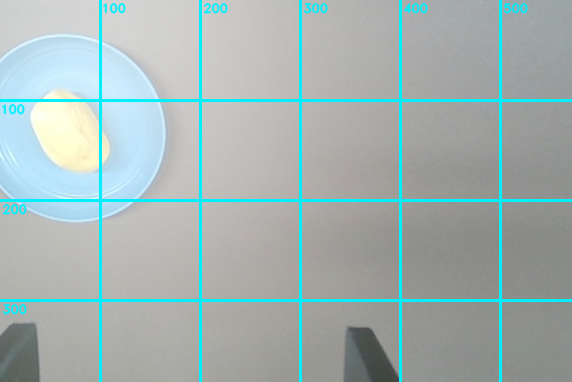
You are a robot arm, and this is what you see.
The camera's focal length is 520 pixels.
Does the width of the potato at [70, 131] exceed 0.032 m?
Yes.
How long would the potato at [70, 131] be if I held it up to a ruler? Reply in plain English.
I make the potato at [70, 131] about 0.087 m.
